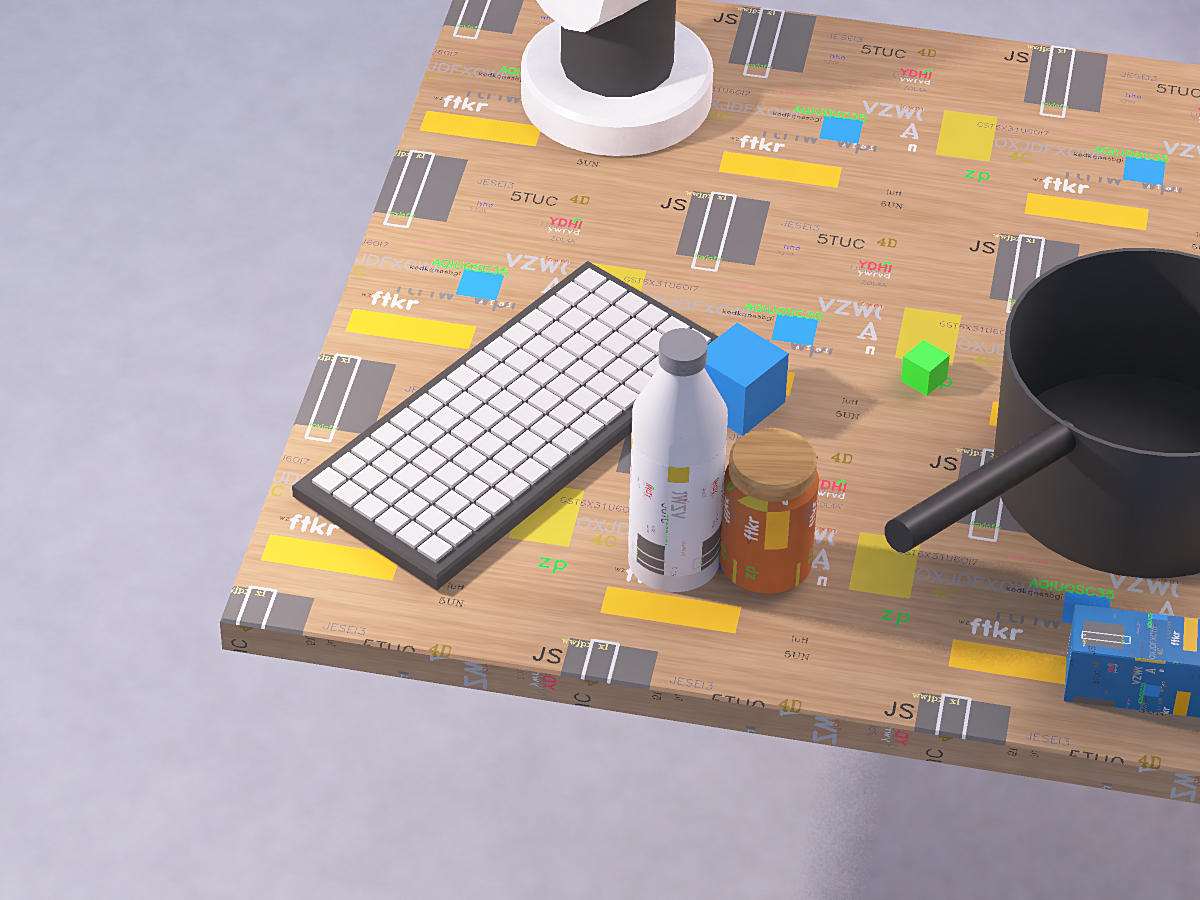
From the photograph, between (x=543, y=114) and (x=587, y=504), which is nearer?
(x=587, y=504)

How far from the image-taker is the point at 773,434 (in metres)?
2.22

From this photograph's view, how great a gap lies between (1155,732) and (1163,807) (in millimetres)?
801

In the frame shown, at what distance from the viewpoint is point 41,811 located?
2938 mm

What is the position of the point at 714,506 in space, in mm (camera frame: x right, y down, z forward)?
(73, 36, 2221)

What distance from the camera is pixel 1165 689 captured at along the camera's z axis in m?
2.17

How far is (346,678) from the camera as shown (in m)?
3.05

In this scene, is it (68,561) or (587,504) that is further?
(68,561)

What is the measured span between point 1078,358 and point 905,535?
0.34m

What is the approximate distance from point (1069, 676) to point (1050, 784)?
81.4 centimetres

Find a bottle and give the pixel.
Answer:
(677, 469)

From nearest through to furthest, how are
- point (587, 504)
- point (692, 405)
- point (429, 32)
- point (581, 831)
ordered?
point (692, 405)
point (587, 504)
point (581, 831)
point (429, 32)

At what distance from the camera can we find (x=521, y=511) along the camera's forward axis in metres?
2.29

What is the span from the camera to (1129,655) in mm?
2162

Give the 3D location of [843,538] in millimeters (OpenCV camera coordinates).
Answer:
(161, 58, 2297)

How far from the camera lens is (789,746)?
300.2 centimetres

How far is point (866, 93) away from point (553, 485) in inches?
19.41

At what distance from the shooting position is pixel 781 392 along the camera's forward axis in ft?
7.80
